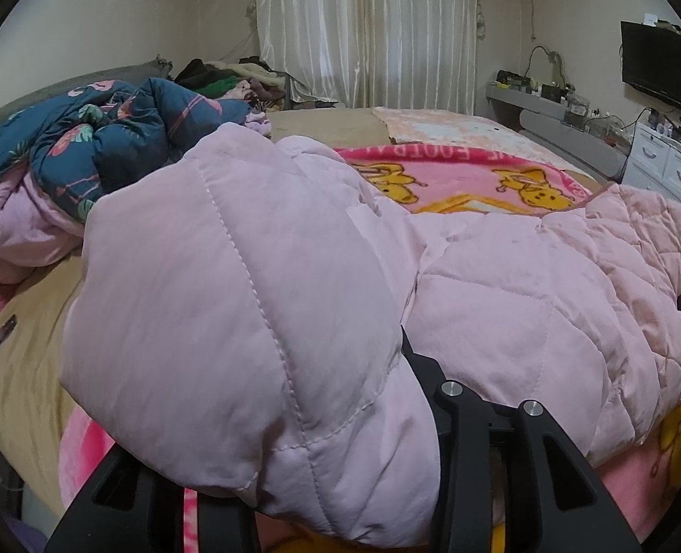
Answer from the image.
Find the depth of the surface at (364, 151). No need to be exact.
61 cm

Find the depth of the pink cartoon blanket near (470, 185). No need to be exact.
52 cm

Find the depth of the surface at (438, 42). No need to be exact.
182 cm

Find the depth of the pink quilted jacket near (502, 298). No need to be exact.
13 cm

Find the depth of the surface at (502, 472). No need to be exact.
6 cm

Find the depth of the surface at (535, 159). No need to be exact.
72 cm

